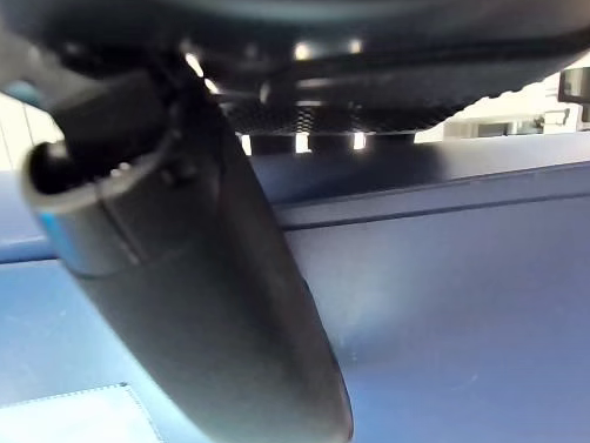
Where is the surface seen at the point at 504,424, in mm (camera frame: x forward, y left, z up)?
(119, -73, -70)

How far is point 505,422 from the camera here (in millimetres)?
119

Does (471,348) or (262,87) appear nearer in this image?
(262,87)

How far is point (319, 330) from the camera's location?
3.09 inches

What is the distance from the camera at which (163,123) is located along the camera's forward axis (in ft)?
0.170

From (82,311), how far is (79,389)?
0.106ft

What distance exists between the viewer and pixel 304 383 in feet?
0.247

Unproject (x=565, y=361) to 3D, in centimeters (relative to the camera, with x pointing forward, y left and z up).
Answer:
(10.6, -8.3, -4.3)

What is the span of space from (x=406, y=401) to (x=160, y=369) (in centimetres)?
8.0

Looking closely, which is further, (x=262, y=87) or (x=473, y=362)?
(x=473, y=362)

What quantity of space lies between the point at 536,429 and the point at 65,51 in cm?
16.9

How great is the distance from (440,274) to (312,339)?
37 mm

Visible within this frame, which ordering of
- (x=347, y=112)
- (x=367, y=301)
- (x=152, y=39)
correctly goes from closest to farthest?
(x=152, y=39)
(x=347, y=112)
(x=367, y=301)

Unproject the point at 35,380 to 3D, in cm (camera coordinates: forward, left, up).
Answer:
(9.7, 7.1, -4.4)

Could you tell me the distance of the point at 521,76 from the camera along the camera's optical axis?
0.058m

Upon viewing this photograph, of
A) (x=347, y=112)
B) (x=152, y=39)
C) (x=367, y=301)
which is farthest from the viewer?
(x=367, y=301)

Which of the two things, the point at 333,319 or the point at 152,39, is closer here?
the point at 152,39

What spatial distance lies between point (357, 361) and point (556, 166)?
69mm

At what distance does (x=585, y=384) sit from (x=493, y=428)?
0.033 metres

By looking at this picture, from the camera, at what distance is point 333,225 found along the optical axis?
79mm

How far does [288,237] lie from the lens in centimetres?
8.0

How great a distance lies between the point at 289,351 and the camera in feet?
0.232

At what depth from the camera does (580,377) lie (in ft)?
0.363
